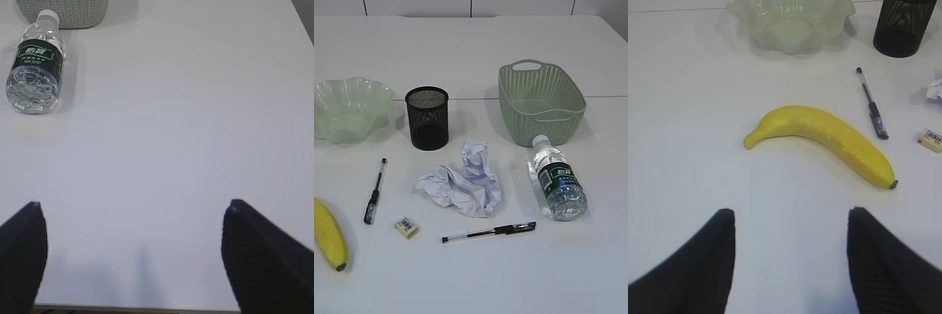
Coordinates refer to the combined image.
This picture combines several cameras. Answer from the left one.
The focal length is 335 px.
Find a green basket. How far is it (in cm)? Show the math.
Position in the image: (61, 3)
Edges: (19, 9), (106, 9)
Size in the image = 106 − 19 = 87 px
True size ≈ 13.4 cm
Depth = focal length × true size ÷ size in the image = 335 × 13.4 ÷ 87 = 51.6 cm
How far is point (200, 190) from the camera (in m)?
0.370
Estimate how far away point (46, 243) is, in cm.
11.7
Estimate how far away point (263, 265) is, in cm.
8.8
